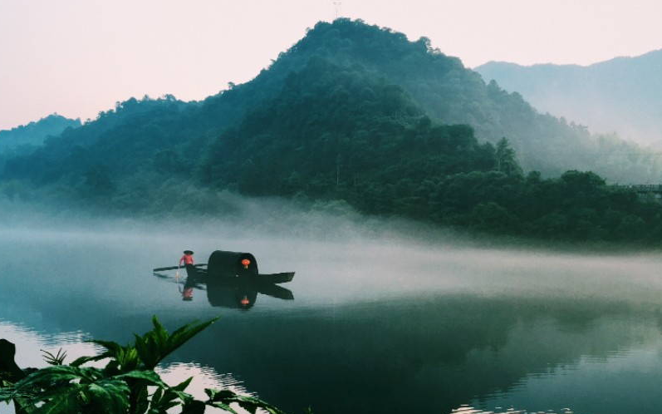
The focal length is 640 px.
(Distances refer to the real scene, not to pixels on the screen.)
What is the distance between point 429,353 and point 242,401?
1185 inches

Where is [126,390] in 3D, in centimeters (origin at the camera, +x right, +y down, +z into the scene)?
(-72, 64, 225)

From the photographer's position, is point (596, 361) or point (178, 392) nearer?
point (178, 392)

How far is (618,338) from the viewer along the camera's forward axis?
37126mm

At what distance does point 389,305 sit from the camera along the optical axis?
47586 mm

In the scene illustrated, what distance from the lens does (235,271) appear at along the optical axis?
47.4 m

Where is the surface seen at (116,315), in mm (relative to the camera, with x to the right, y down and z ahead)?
(-14282, 7246, 42869)

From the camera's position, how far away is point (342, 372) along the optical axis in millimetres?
26995

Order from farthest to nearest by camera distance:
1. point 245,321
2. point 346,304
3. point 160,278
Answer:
point 160,278, point 346,304, point 245,321

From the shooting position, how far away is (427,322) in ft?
135

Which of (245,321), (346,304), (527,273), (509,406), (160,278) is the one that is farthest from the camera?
(527,273)

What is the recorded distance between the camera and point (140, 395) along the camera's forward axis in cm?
265

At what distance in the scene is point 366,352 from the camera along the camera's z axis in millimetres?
31342

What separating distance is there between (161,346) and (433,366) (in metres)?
27.8

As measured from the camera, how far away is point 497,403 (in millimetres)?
23564

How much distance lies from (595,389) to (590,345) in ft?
31.6

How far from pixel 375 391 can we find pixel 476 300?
30.3 m

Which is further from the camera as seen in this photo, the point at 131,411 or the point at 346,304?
the point at 346,304

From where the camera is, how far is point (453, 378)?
2692 cm

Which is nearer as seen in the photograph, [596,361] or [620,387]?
[620,387]

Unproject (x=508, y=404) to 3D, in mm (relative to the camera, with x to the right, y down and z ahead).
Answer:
(6550, 7278, 23498)

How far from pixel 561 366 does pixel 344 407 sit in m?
13.2

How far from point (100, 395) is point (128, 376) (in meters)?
0.11
